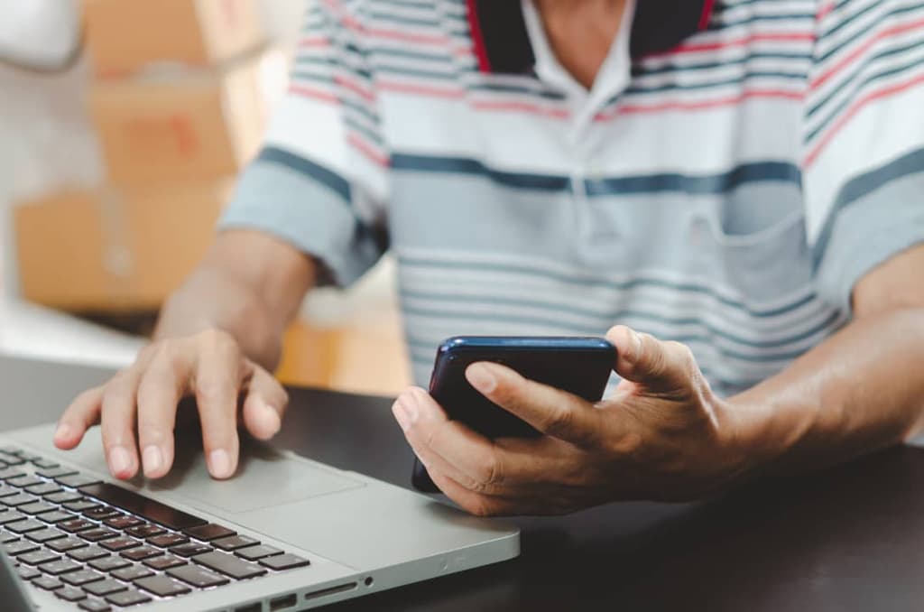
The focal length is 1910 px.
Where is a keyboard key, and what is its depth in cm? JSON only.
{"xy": [143, 505], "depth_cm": 94.4}
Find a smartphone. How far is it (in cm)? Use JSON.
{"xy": [522, 357], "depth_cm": 84.9}
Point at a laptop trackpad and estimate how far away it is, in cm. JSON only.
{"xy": [248, 479], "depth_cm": 99.4}
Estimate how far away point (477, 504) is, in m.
0.915
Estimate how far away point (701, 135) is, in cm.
136.2
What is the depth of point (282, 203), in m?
1.429
